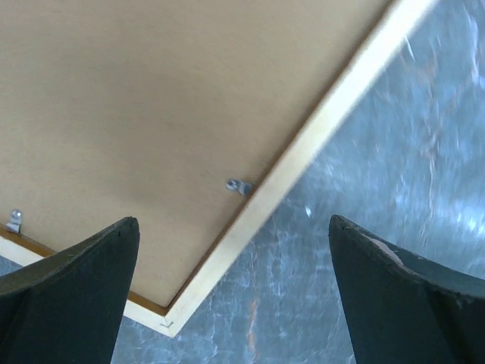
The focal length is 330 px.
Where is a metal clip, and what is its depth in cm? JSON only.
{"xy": [235, 185], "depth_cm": 20.0}
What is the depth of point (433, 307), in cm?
6.9
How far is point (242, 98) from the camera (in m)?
0.181
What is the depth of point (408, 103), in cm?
19.0
